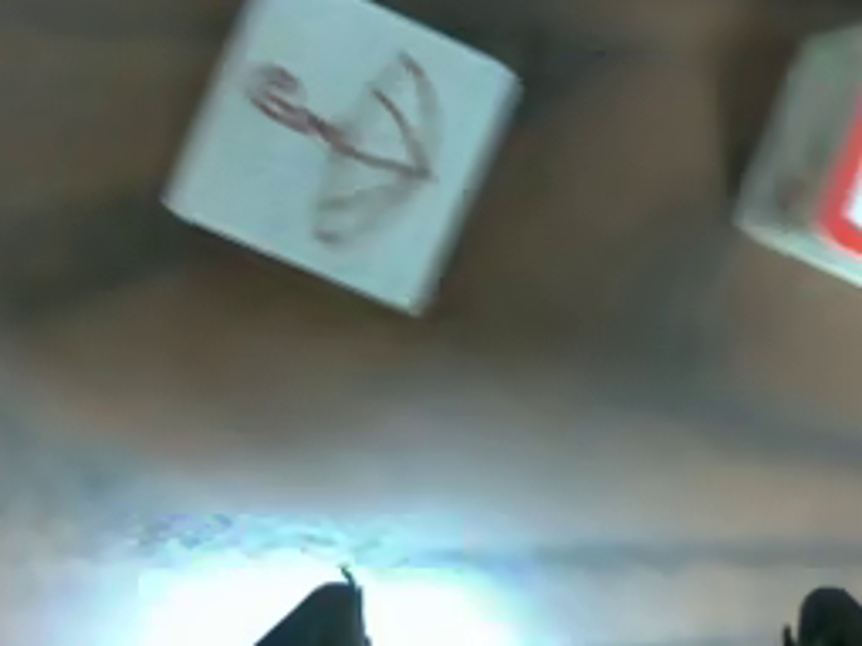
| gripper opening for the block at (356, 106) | 3.0 centimetres |
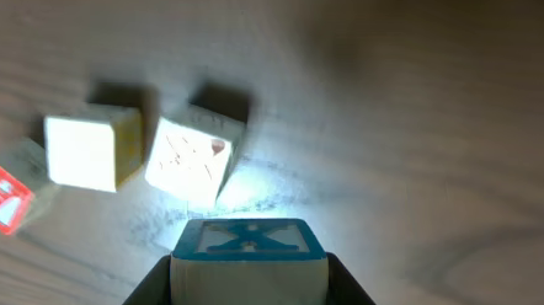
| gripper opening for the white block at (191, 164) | 3.3 centimetres |
